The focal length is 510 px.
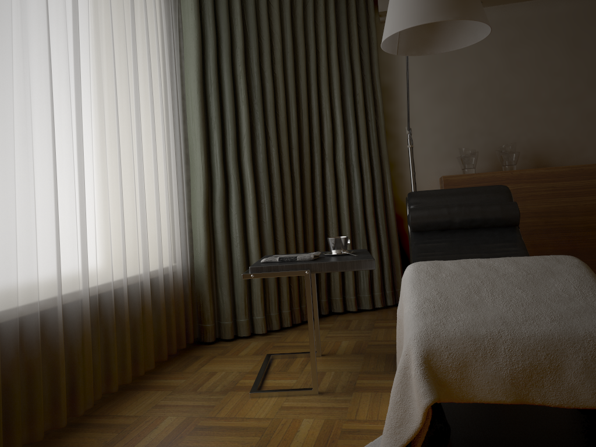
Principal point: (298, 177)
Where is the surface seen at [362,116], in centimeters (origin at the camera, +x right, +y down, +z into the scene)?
(46, -44, 370)

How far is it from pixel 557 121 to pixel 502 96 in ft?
1.41

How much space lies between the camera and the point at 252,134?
10.6 ft

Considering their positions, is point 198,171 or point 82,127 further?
point 198,171

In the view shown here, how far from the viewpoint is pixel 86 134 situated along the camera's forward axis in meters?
2.12

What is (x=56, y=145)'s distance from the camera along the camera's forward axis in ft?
6.40

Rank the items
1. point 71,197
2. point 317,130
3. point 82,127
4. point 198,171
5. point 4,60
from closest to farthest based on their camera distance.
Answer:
point 4,60 < point 71,197 < point 82,127 < point 198,171 < point 317,130

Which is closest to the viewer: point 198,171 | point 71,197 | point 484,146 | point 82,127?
point 71,197

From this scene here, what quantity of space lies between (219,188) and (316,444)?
170 centimetres

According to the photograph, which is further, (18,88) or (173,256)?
(173,256)

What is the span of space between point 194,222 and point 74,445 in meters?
1.44

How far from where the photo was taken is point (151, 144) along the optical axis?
262 cm

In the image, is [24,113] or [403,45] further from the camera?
[403,45]

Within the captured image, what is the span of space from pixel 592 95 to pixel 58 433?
383 cm

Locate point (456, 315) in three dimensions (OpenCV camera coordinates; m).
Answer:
(0.47, 0.41, 1.52)

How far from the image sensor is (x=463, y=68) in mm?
3913

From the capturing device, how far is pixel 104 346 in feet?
7.01

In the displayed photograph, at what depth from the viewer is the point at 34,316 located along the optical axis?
1722 mm

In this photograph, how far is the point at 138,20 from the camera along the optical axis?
2637mm

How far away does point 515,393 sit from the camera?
4.46 ft

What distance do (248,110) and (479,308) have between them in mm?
2007

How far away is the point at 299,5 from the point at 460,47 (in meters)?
1.50

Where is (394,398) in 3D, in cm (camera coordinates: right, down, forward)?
(28, 64, 149)
